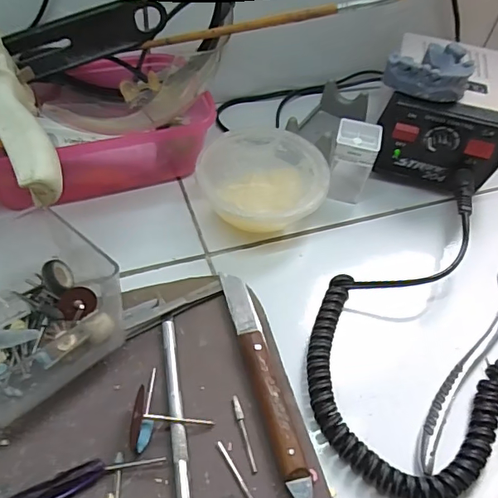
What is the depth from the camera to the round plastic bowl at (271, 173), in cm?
38.7
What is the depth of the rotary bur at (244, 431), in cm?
27.6
